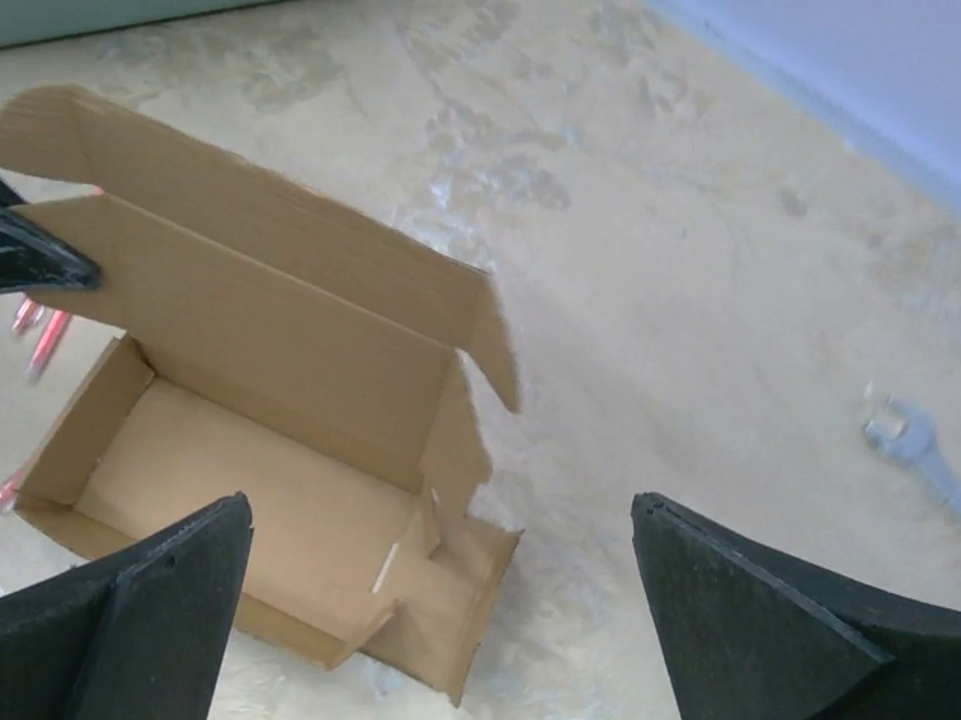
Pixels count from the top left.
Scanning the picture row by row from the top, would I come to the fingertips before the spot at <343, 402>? No.
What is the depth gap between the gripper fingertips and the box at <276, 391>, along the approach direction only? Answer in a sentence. Along where the gripper points, the separation between its tips and the box at <276, 391> is 0.159 m.
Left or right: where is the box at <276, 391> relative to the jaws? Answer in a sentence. To line up with the box at <276, 391>, the gripper must shift left.
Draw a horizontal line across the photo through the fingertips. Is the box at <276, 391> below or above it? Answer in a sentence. In the photo, the box at <276, 391> is above the fingertips.
